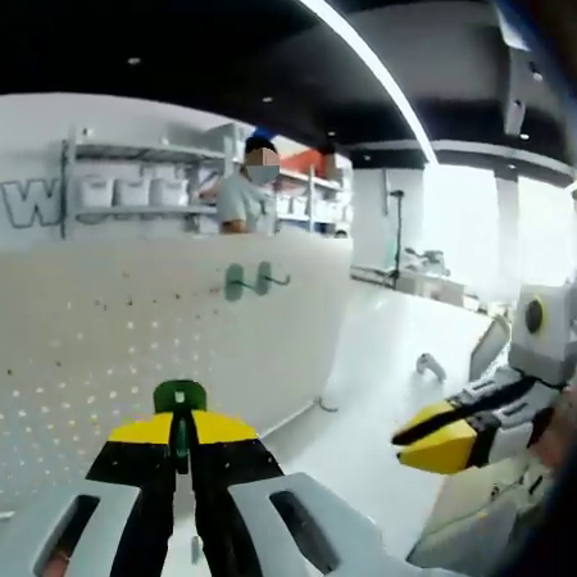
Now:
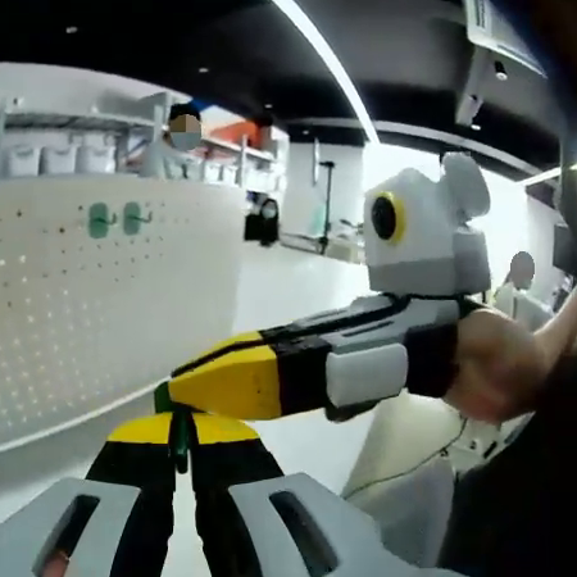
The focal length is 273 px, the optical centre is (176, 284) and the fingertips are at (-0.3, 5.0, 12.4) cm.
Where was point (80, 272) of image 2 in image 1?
[199, 329]
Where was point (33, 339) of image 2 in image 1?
[133, 391]
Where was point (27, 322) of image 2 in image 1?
[128, 374]
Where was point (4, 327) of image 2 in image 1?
[99, 379]
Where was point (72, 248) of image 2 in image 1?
[199, 310]
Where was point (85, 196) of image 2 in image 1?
[216, 258]
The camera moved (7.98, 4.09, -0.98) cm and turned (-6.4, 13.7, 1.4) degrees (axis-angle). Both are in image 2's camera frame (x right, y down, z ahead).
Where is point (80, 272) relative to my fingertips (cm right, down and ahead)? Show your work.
Same point in image 1: (199, 329)
Lens distortion: too large to triangulate
Depth by eye ≈ 33.5 cm
Right of the camera ≈ -12.4 cm
Down from the camera ≈ -1.6 cm
Offset = (right, down, depth) - fingertips = (-12.4, -1.6, 33.5) - (-0.3, 5.0, 12.4) = (-12.1, -6.6, 21.1) cm
If I closed now, would that point be between the fingertips? no
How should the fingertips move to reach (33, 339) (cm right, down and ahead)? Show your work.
Same point in image 1: (133, 391)
Lens distortion: too large to triangulate
Depth by eye ≈ 31.2 cm
Right of the camera ≈ -18.3 cm
Down from the camera ≈ 7.0 cm
Offset = (right, down, depth) - fingertips = (-18.3, 7.0, 31.2) - (-0.3, 5.0, 12.4) = (-18.0, 2.0, 18.8) cm
If I closed now, would that point be between the fingertips? no
